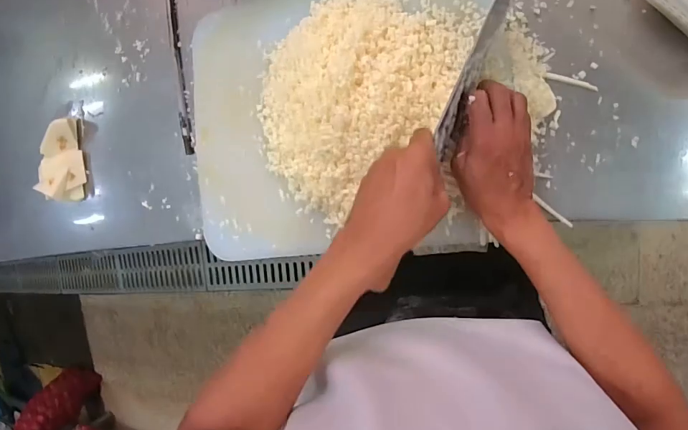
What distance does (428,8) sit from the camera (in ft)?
1.489

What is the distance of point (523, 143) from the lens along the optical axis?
39.2cm

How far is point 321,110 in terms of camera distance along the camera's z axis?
1.493 ft

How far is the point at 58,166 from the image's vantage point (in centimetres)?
65.6

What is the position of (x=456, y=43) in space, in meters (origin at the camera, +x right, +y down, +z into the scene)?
(0.117, -0.190, 0.445)

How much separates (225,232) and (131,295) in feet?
4.828

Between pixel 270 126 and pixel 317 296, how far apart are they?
24.9 centimetres

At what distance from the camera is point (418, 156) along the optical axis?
35.6 cm

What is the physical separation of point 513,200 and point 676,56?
11.93 inches

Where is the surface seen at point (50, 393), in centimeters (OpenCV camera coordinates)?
(-158.5, 86.3, 181.4)

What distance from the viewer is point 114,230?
2.222ft

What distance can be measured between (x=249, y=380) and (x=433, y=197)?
213mm

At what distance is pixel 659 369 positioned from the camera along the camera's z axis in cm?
28.8

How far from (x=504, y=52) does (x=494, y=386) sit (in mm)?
344

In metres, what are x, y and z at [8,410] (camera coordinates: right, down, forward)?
(-2.351, 1.201, 2.144)

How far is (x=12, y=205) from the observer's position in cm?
78.1

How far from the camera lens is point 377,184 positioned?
362 millimetres

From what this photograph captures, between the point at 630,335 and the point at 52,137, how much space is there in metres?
0.862
